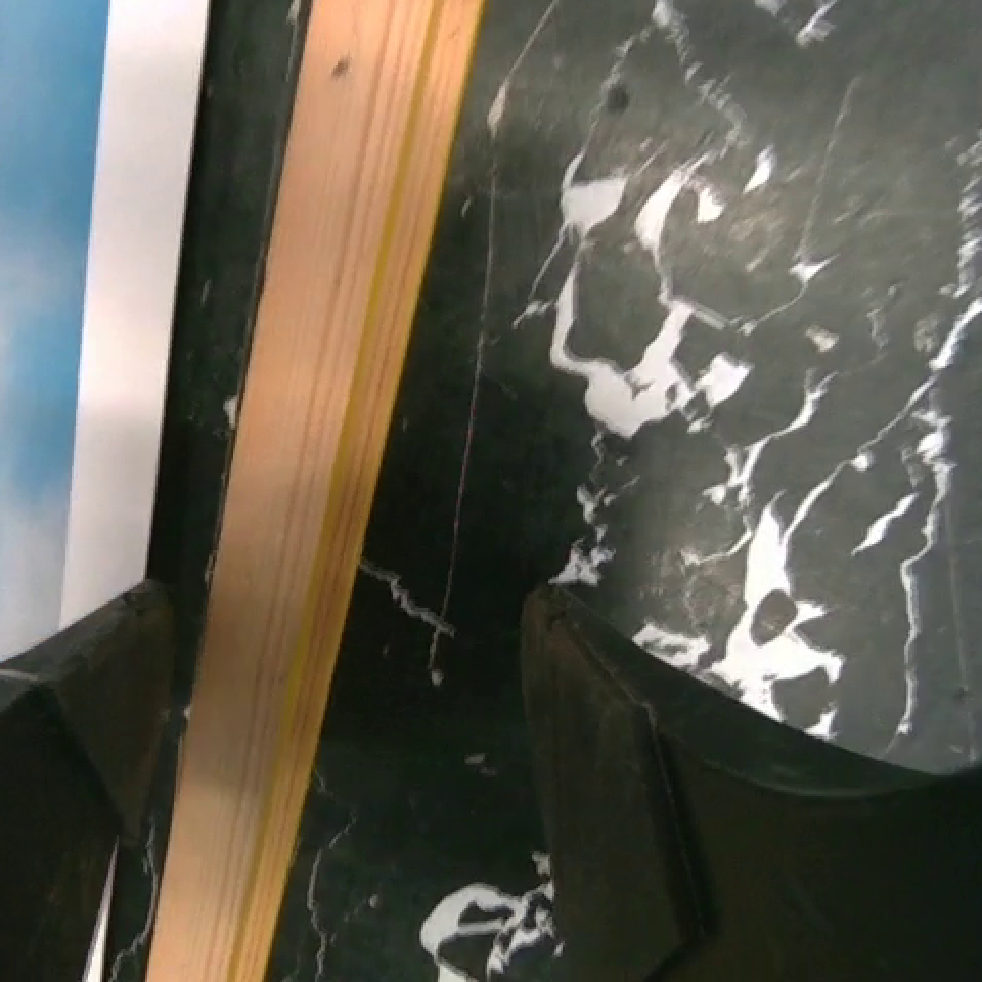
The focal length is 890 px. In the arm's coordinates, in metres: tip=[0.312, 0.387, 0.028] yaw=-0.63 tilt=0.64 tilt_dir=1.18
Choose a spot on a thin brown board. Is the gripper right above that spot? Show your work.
Thin brown board: at (389, 50)
Where the gripper would land: (347, 594)
Gap right in the image: about 0.008 m
Gap up in the image: about 0.085 m
Image right, in the arm's axes = (cos(yaw), sin(yaw)) = (cos(-0.63), sin(-0.63)) = (0.808, -0.589)
Image up, in the arm's axes = (-sin(yaw), cos(yaw)) = (0.589, 0.808)
Move = gap right * image right + gap up * image up = 0.008 * (0.808, -0.589) + 0.085 * (0.589, 0.808) = (0.057, 0.064) m
Target = tip + move = (0.312, 0.387) + (0.057, 0.064) = (0.369, 0.451) m
Length of the move = sqrt(0.057^2 + 0.064^2) = 0.086 m
Lined up (within 0.02 m)? 0.086 >= 0.02, so no
